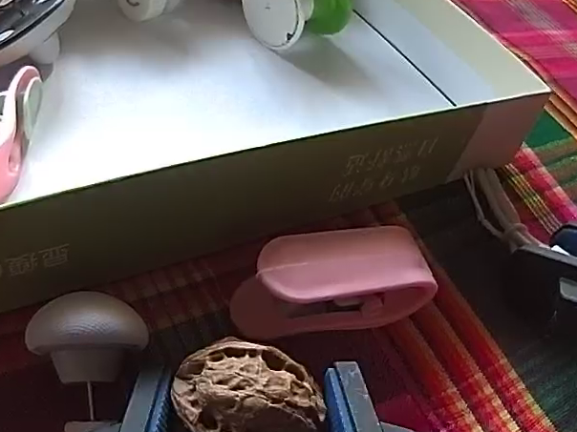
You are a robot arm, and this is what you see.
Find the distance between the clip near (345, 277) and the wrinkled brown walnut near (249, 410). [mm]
41 mm.

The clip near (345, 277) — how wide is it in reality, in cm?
2.3 cm.

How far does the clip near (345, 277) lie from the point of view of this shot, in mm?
130 mm.

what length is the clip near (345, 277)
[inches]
1.8 in.

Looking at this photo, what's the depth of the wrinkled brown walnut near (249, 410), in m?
0.103 m.

